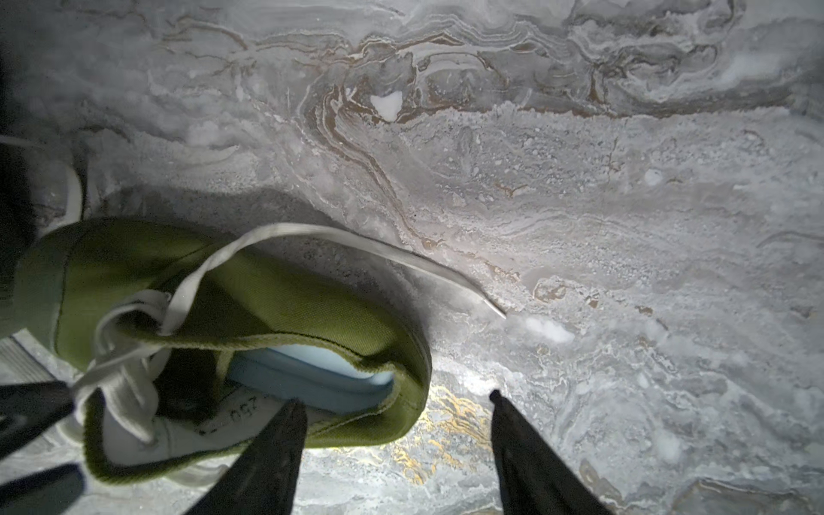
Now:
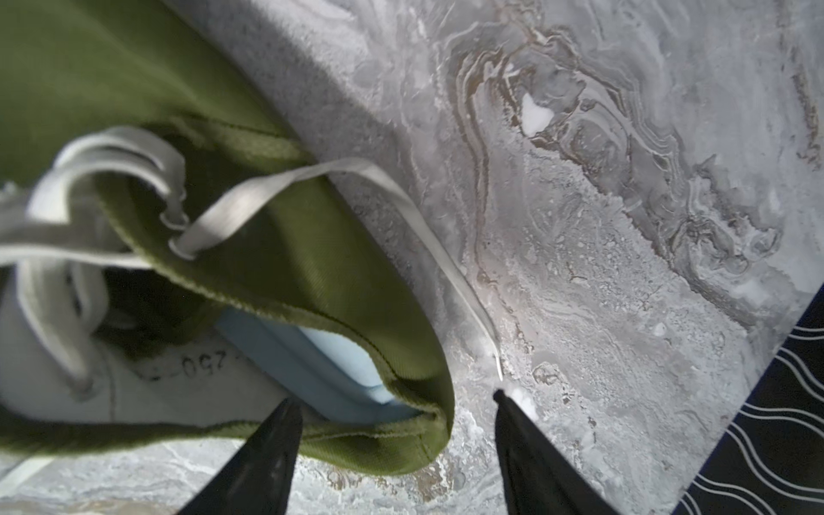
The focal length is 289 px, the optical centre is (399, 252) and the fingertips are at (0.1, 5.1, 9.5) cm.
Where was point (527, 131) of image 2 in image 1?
[389, 118]
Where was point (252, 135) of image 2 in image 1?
[195, 254]
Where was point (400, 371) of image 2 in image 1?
[362, 351]
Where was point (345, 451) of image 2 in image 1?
[354, 432]
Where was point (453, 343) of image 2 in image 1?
[439, 310]
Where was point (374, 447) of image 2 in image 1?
[380, 420]
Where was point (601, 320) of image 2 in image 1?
[572, 210]
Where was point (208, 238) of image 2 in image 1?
[177, 317]
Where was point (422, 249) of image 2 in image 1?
[366, 253]
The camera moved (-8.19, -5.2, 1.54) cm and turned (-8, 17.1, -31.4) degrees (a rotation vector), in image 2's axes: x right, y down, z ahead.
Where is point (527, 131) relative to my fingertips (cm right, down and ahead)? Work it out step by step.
Match in image 1: (389, 118)
Lens distortion: small
With the camera's turn undone = (389, 118) rotated by (8, -17.1, 31.4) degrees = (392, 56)
Shift in x = 392 − 527 = -135 px
Pixels from centre = 392 − 399 = -7 px
Depth = (focal length × move right − pixels from centre × move ahead) ÷ shift = (289 × (-8.19) − (-7) × 1.54) ÷ (-135) = (-2366.91 − (-10.78)) ÷ (-135) = -2356.13 ÷ (-135) = 17.5 cm
Right of the camera ≈ 7.8 cm
Down from the camera ≈ -6.8 cm
From the fingertips = (right, down, depth) − fingertips = (7.8, -6.8, 17.5) − (0.1, 5.1, 9.5) = (7.7, -11.9, 8.0) cm
Between the fingers? no
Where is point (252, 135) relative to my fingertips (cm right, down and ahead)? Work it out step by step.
Match in image 1: (195, 254)
Lens distortion: small
With the camera's turn undone = (195, 254) rotated by (8, -17.1, 31.4) degrees = (73, 33)
Shift in x = 73 − 252 = -179 px
Pixels from centre = 73 − 399 = -326 px
Depth = (focal length × move right − pixels from centre × move ahead) ÷ shift = (289 × (-8.19) − (-326) × 1.54) ÷ (-179) = (-2366.91 − (-502.04)) ÷ (-179) = -1864.87 ÷ (-179) = 10.4 cm
Right of the camera ≈ -5.3 cm
Down from the camera ≈ -3.9 cm
From the fingertips = (right, down, depth) − fingertips = (-5.3, -3.9, 10.4) − (0.1, 5.1, 9.5) = (-5.4, -9.0, 0.9) cm
Between the fingers? no
